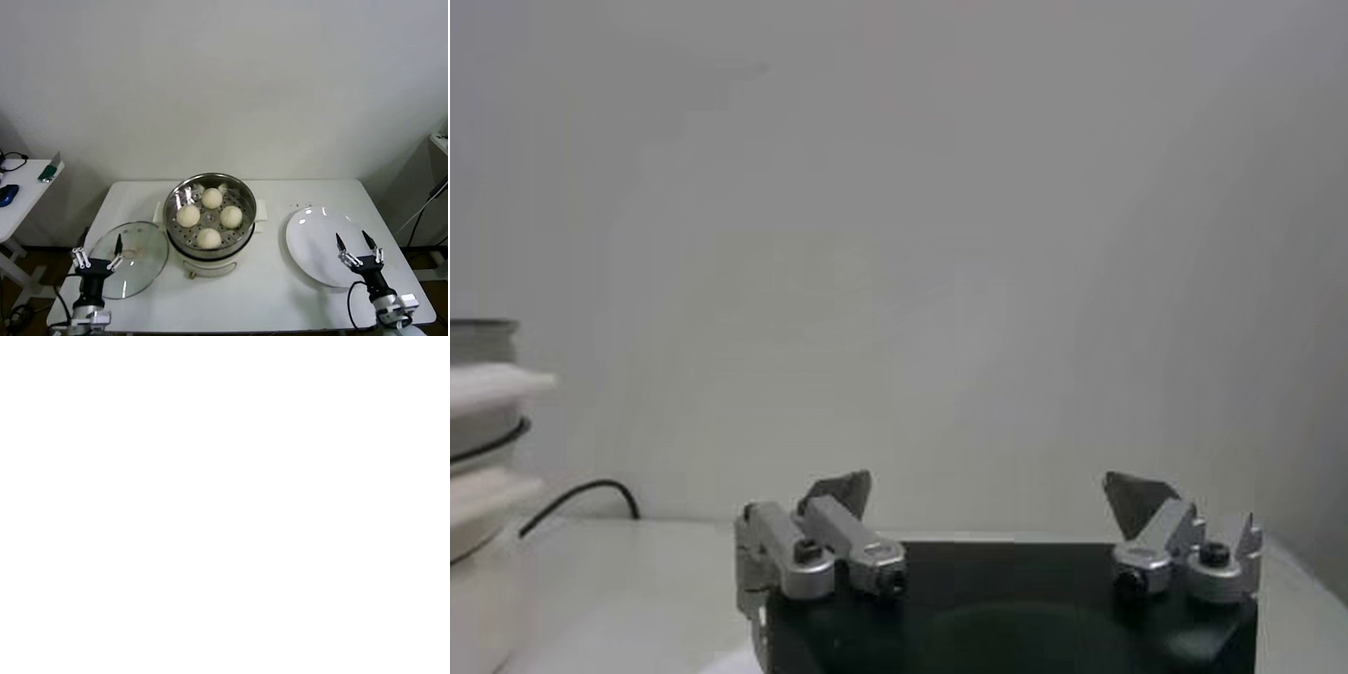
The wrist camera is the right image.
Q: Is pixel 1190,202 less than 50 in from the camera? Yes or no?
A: yes
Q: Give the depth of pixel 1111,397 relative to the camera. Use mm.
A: 587
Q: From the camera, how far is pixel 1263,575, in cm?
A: 47.2
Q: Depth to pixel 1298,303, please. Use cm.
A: 54.8
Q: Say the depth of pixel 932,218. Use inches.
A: 23.8
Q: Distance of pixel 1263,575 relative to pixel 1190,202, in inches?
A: 13.2
